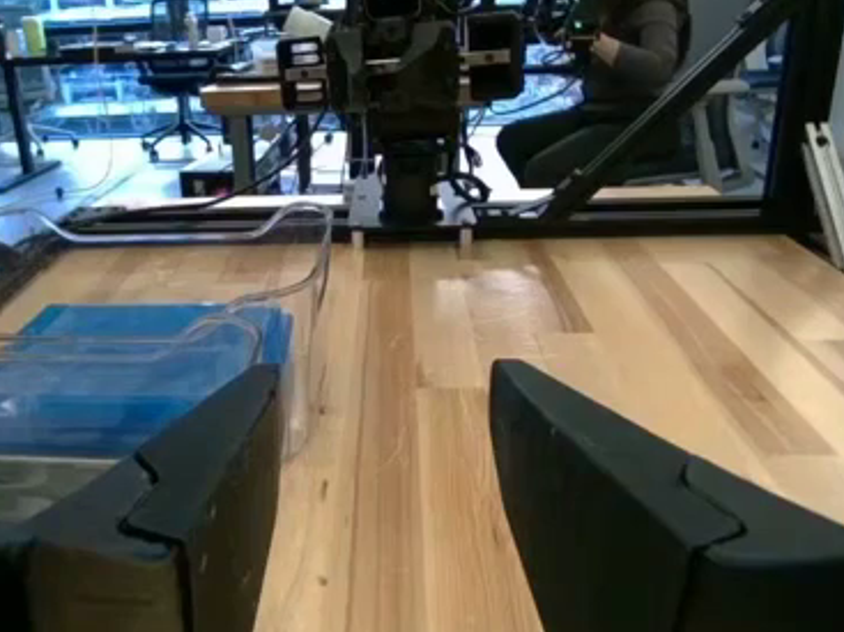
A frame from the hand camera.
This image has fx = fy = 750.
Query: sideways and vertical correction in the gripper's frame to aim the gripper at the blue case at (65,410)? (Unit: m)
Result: Shift 0.158 m to the left and 0.164 m down.
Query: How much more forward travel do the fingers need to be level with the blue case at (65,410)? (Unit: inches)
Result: 10.7 in forward.
